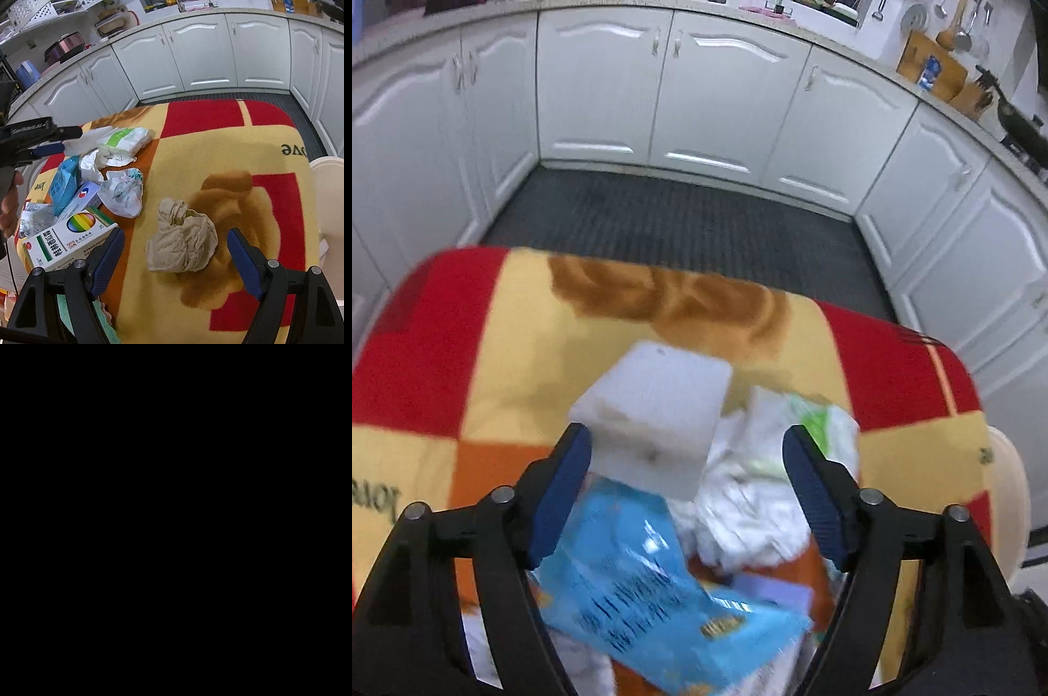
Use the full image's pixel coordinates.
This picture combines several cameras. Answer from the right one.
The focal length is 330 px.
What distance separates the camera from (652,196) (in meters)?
1.14

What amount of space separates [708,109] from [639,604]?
1267 mm

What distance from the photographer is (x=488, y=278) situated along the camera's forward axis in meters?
0.21

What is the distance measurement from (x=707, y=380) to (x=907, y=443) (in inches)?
6.93

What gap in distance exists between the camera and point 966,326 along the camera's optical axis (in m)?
0.69

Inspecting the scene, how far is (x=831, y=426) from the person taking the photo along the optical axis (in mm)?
181

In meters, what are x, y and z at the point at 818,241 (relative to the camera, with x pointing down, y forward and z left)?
(-0.425, 1.212, -0.478)

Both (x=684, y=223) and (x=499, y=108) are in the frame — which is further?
(x=684, y=223)

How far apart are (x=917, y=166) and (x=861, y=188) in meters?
0.33

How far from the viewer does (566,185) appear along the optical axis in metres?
1.08

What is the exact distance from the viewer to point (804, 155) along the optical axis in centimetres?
108.1

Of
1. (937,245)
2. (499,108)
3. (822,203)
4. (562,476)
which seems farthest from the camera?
(822,203)

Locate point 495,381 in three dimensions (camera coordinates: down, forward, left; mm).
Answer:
(21, 174, 126)

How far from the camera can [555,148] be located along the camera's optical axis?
1.04 meters

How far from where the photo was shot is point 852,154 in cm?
104.2

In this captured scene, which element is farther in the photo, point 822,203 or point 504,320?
point 822,203

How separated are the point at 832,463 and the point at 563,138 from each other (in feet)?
4.52
